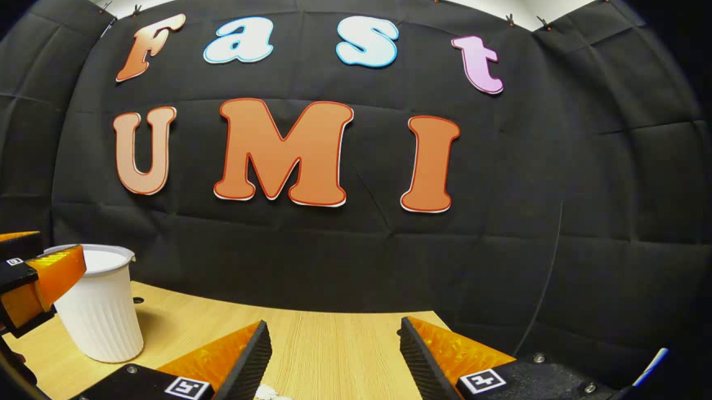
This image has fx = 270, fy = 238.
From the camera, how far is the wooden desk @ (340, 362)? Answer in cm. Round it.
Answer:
46
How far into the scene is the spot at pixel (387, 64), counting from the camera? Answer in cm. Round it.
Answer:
68
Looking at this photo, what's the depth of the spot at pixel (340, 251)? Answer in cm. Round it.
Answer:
69
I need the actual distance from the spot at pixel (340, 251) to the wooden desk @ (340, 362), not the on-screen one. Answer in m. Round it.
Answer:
0.33
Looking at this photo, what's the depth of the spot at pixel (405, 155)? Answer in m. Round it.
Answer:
0.69
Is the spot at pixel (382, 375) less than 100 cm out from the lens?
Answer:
Yes.
